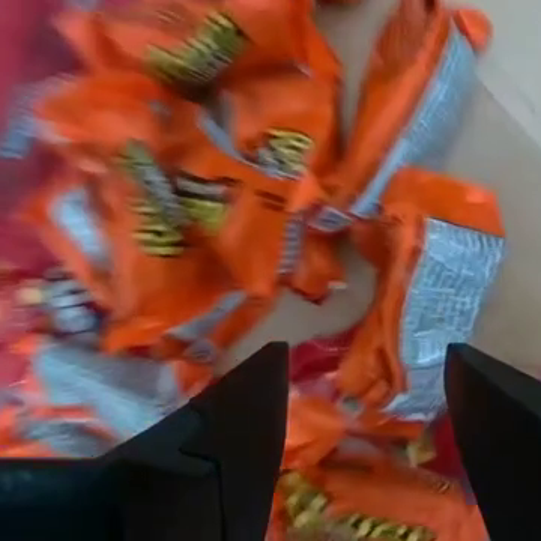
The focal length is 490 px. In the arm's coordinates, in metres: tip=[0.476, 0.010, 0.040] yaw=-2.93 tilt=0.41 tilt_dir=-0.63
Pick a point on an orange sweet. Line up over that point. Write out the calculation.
Orange sweet: pixel (420, 308)
Spot straight below the gripper: (385, 341)
Error right in the picture ~ 0.009 m
Error up in the picture ~ 0.008 m
Picture right, in the arm's axes = (cos(yaw), sin(yaw)) = (cos(-2.93), sin(-2.93)) = (-0.978, -0.210)
Picture up, in the arm's axes = (-sin(yaw), cos(yaw)) = (0.210, -0.978)
Move = error right * picture right + error up * picture up = 0.009 * (-0.978, -0.210) + 0.008 * (0.210, -0.978) = (-0.007, -0.010) m
Target = tip + move = (0.476, 0.010) + (-0.007, -0.010) = (0.469, 0.000) m
Distance to move = sqrt((-0.007)**2 + (-0.010)**2) = 0.012 m
Lined up before moving (within 0.02 m)? 0.012 < 0.02, so yes
